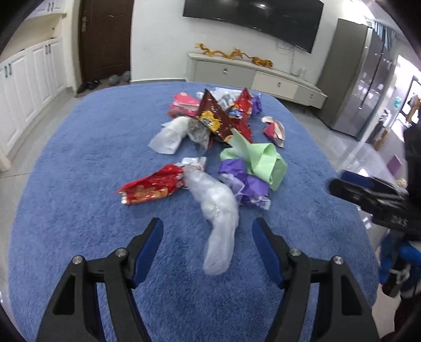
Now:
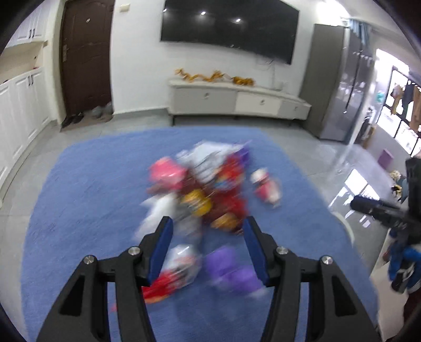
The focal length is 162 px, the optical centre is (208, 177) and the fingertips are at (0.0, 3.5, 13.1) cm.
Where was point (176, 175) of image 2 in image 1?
[193, 105]
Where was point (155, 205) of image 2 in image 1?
[172, 120]
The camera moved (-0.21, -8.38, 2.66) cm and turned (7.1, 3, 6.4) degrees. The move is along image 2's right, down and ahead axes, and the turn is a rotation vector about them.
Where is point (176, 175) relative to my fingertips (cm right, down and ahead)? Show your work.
In image 1: (193, 105)
Lens distortion: too large to triangulate
Depth ≈ 23.4 cm
Right of the camera = (x − centre x) × depth / focal length = (176 − 208) × 23.4 / 162 = -4.6 cm
Down from the camera = (y − centre y) × depth / focal length = (175 − 177) × 23.4 / 162 = -0.3 cm
Offset = (right, down, depth) − fingertips = (-4.6, -0.3, 23.4) − (0.0, 3.5, 13.1) = (-4.6, -3.8, 10.3) cm
Between the fingers? no
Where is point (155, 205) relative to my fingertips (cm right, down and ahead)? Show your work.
In image 1: (172, 120)
Lens distortion: too large to triangulate
Depth ≈ 20.0 cm
Right of the camera ≈ -6.8 cm
Down from the camera ≈ 3.6 cm
Offset = (right, down, depth) − fingertips = (-6.8, 3.6, 20.0) − (0.0, 3.5, 13.1) = (-6.8, 0.1, 6.9) cm
Between the fingers? no
